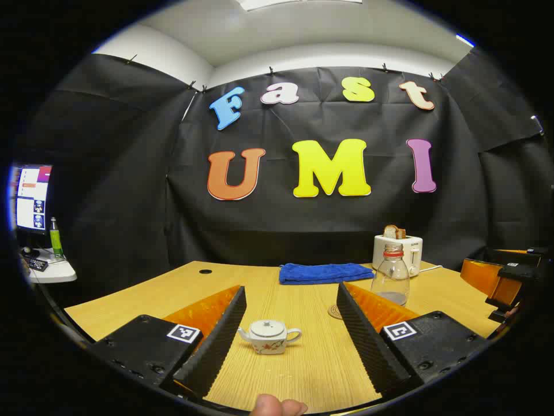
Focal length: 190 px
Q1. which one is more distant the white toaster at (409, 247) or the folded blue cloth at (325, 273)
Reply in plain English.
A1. Comparing how far the white toaster at (409, 247) and the folded blue cloth at (325, 273) are from the camera, the farther is the folded blue cloth.

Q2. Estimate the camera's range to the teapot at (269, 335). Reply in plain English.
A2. The picture puts the teapot at (269, 335) at a depth of 197 millimeters.

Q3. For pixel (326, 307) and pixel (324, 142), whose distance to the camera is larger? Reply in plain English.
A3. Given pixel (326, 307) and pixel (324, 142), the farther one from the lens is pixel (324, 142).

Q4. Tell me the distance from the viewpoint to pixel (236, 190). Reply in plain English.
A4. By my estimate, pixel (236, 190) is 852 millimeters from the camera.

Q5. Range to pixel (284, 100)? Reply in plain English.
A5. From where the picture was taken, pixel (284, 100) is about 879 millimeters away.

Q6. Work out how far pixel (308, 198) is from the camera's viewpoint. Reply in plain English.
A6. Pixel (308, 198) sits 773 millimeters from the camera.

